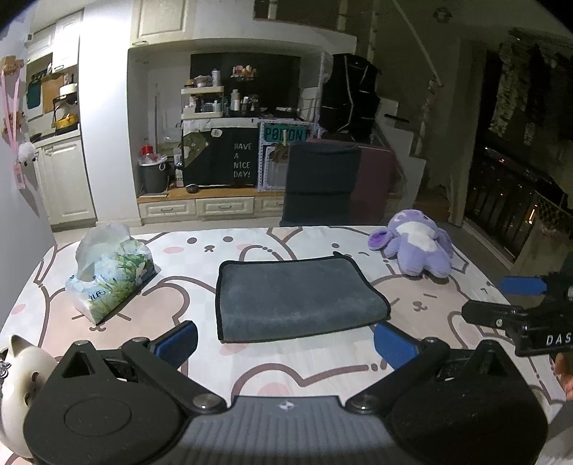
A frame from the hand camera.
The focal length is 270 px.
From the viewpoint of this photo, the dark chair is 128.7 centimeters away.
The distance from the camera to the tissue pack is 38.4 centimeters.
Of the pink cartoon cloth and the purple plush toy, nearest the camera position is the pink cartoon cloth.
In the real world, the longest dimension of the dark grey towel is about 29.9 centimeters.
